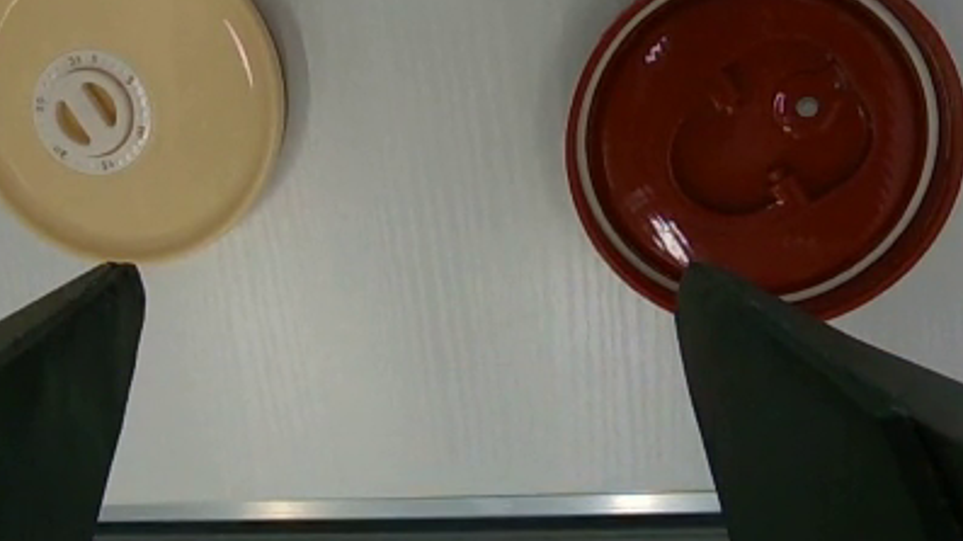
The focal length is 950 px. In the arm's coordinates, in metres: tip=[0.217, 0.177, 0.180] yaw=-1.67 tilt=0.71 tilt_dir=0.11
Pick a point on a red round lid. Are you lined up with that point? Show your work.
Red round lid: at (772, 112)
Going straight down, the gripper lands at: (503, 135)
Error right in the picture ≈ 0.083 m
Error up in the picture ≈ 0.008 m
Picture right, in the arm's axes = (cos(yaw), sin(yaw)) = (cos(-1.67), sin(-1.67)) = (-0.099, -0.995)
Picture up, in the arm's axes = (-sin(yaw), cos(yaw)) = (0.995, -0.099)
Move = error right × picture right + error up × picture up = 0.083 × (-0.099, -0.995) + 0.008 × (0.995, -0.099) = (0.000, -0.083) m
New position = tip + move = (0.217, 0.177) + (0.000, -0.083) = (0.217, 0.094) m
Length of the move = √(0.000² + (-0.083)²) = 0.083 m
Lined up (within 0.02 m)? 0.083 ≥ 0.02, so no
